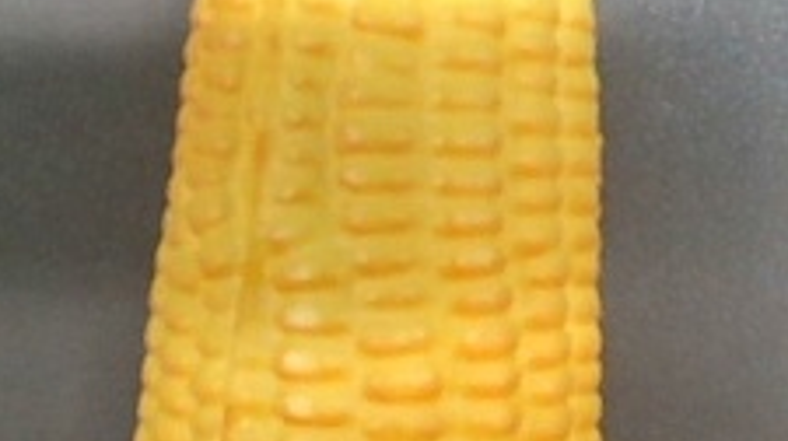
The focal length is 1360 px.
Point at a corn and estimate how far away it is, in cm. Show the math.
Pixel: (362, 348)
Opposite edges: (161, 241), (601, 266)
Span in the image = sqrt((601 - 161)^2 + (266 - 241)^2) = 441 px
True span: about 4.2 cm
Depth = focal length * true span / span in the image = 1360 * 4.2 / 441 = 13.0 cm
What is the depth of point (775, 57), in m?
0.154
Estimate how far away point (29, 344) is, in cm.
15.4
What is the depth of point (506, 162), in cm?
12.5
